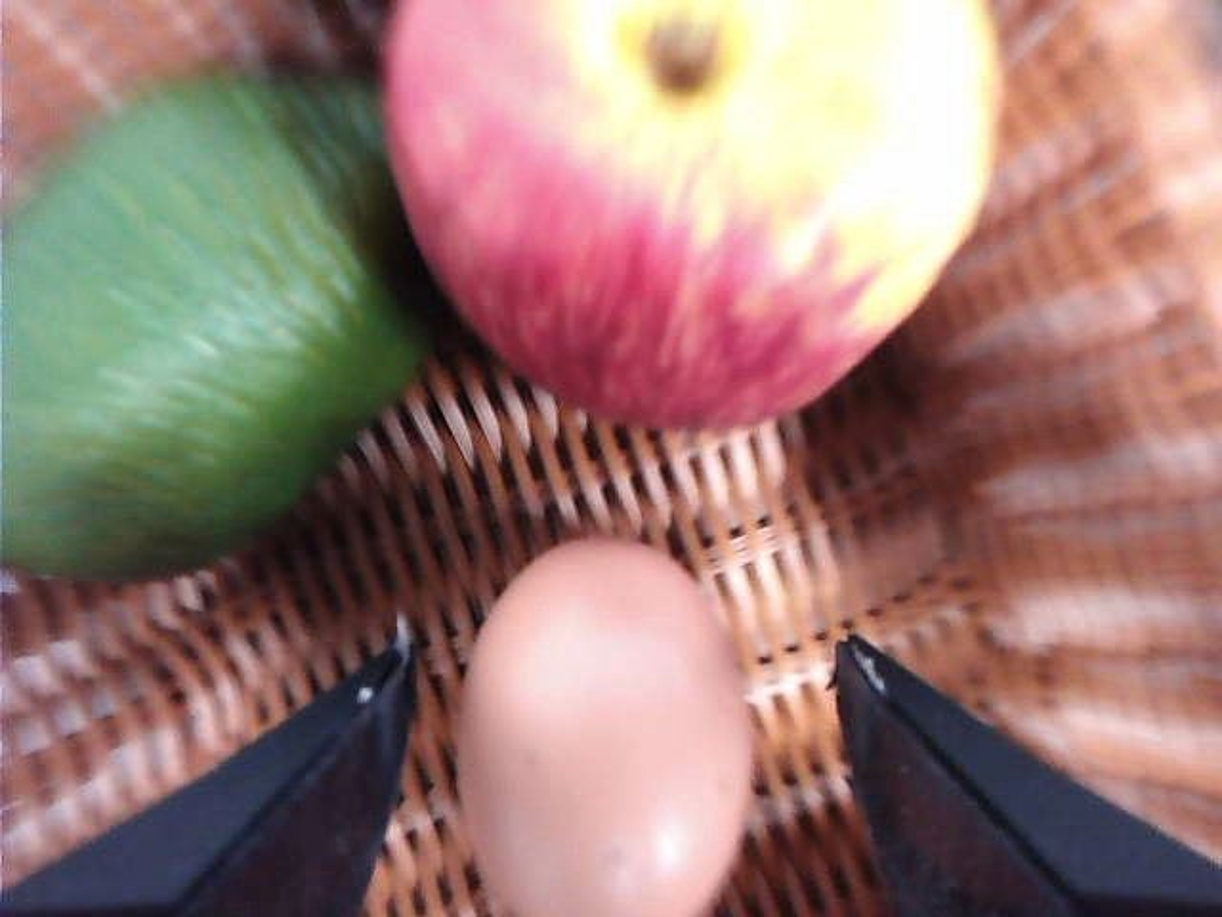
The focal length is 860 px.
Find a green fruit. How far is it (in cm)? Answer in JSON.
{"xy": [210, 325], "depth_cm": 10.4}
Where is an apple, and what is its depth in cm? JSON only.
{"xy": [680, 205], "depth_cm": 8.2}
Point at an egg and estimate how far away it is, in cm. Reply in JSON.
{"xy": [604, 725], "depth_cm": 11.3}
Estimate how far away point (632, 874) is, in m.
0.111
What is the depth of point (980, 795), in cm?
8.4
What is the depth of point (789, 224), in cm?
8.3
